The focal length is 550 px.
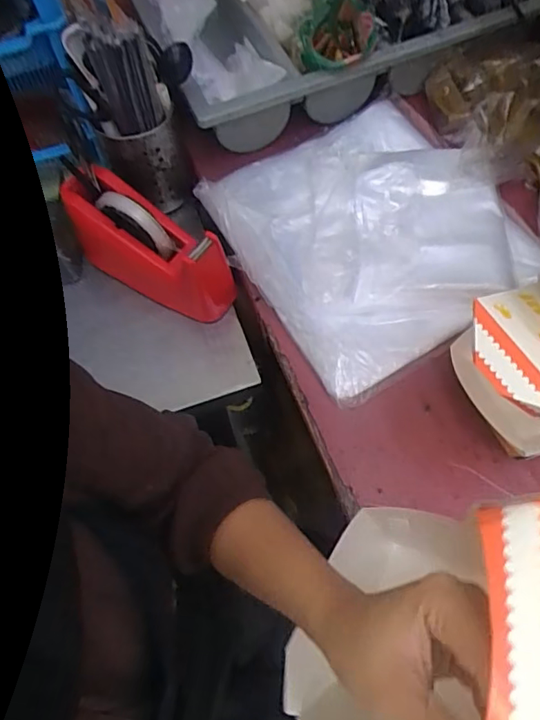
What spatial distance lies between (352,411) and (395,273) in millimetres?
158

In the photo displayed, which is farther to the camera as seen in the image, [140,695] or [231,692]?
[231,692]

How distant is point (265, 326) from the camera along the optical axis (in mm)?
595

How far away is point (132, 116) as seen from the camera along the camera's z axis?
60.8 centimetres

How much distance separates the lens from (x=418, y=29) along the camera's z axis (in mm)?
665

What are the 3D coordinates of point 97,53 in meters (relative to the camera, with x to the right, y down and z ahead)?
(-0.171, -0.305, 0.543)

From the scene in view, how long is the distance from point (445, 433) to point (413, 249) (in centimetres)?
20.4

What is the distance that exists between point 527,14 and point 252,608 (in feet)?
2.692

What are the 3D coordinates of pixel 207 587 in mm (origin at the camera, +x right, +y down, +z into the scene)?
(-70, 253, 615)

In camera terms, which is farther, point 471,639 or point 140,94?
point 140,94

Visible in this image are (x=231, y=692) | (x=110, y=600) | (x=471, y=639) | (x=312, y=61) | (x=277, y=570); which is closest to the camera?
(x=471, y=639)

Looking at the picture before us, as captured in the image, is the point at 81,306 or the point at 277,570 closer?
the point at 277,570

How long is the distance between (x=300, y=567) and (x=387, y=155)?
0.516m

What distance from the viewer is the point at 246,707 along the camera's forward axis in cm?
53.4

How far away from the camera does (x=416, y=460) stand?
0.522 meters

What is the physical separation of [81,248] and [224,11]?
38.4 centimetres

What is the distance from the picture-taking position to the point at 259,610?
0.592 m

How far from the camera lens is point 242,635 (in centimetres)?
57.9

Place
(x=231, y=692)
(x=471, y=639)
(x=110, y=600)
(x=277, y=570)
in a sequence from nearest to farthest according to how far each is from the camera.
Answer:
(x=471, y=639), (x=110, y=600), (x=277, y=570), (x=231, y=692)

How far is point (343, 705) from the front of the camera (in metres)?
0.351

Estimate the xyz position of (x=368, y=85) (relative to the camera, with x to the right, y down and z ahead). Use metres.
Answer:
(0.125, -0.348, 0.686)

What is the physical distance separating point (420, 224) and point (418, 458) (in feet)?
0.853

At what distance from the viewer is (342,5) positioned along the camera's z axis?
674 mm
